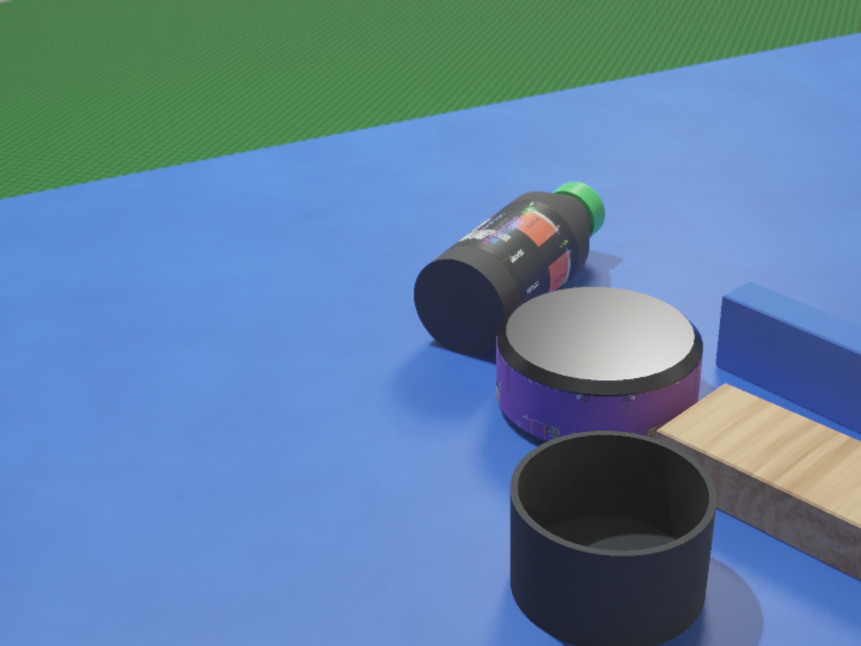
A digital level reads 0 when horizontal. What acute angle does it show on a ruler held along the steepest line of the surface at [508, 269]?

45°

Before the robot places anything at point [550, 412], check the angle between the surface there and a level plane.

90°

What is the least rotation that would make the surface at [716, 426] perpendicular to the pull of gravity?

0°

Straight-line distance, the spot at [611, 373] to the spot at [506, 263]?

0.090m

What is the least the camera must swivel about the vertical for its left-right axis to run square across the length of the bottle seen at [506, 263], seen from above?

33°

